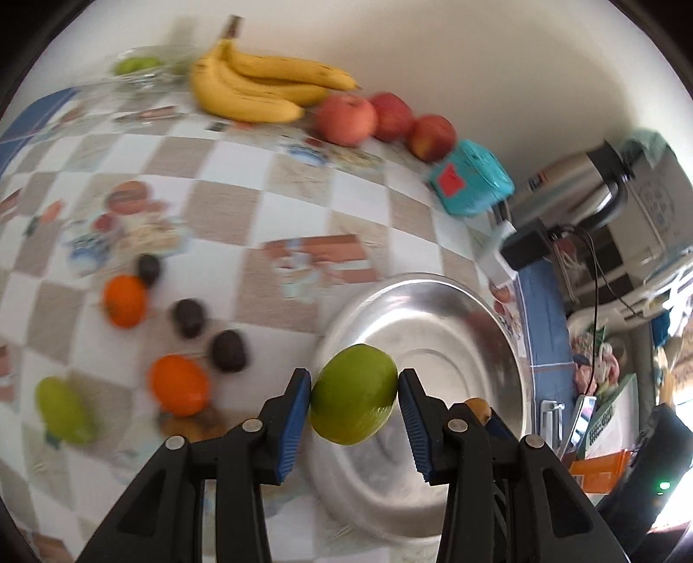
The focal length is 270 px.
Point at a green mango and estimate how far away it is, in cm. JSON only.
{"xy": [354, 394], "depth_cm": 11.0}
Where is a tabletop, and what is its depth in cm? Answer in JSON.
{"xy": [243, 173], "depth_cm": 21.9}
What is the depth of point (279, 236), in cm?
21.5
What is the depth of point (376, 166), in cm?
30.1
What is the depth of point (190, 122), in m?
0.214
